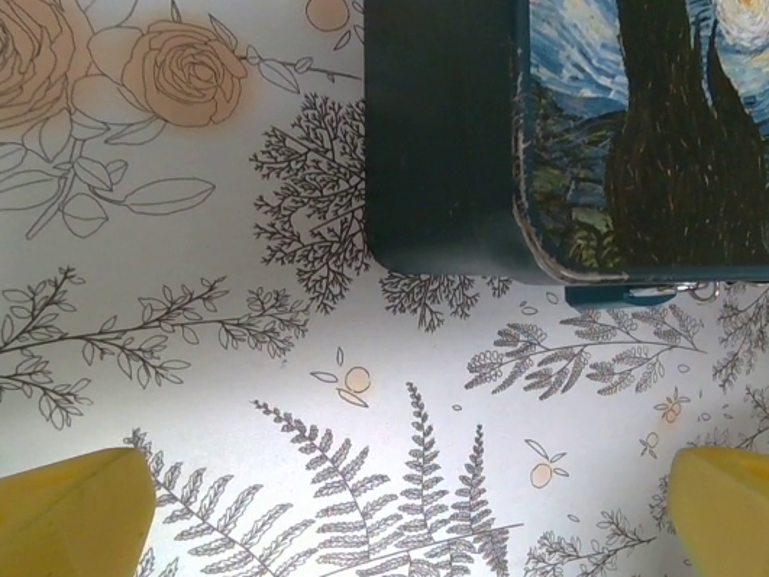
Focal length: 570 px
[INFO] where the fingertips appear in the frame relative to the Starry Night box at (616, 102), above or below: below
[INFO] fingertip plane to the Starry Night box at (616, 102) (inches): 1.4
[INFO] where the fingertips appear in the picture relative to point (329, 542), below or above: above
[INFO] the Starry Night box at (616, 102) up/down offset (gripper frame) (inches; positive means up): 2.1
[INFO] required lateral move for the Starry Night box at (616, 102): right
